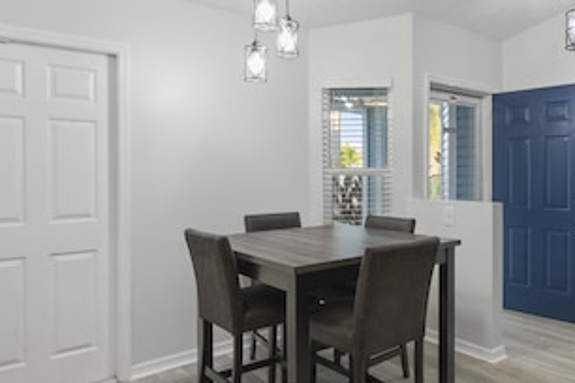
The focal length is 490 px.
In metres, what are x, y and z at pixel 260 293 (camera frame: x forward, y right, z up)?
(2.77, -0.11, -0.55)

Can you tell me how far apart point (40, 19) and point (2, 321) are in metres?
1.67

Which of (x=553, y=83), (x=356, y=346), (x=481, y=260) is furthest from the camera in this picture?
(x=553, y=83)

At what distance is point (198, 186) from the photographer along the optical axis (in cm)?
352

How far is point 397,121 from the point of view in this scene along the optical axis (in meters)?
3.71

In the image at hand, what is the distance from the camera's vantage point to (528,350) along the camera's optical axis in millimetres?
3287

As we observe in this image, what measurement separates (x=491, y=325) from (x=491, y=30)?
8.40 feet

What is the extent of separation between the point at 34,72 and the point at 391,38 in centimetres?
234

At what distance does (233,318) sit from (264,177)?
152cm

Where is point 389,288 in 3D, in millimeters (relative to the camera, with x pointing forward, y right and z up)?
(2041, 447, -407)

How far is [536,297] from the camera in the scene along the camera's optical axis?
4034mm

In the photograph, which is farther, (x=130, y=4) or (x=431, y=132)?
(x=431, y=132)

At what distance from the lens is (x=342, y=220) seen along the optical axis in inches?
156

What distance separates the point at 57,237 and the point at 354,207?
201 cm

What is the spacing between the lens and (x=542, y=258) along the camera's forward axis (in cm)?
397

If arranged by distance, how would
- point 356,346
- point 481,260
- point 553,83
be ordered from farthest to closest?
point 553,83 > point 481,260 > point 356,346

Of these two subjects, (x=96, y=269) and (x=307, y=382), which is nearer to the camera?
(x=307, y=382)

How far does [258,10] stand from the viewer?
2.25m

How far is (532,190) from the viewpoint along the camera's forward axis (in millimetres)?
4001

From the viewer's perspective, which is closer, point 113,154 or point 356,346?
point 356,346

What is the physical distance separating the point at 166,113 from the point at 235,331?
5.27 ft

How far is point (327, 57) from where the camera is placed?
3892 mm

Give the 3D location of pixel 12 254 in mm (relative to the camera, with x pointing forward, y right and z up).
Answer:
(3085, -1453, -336)
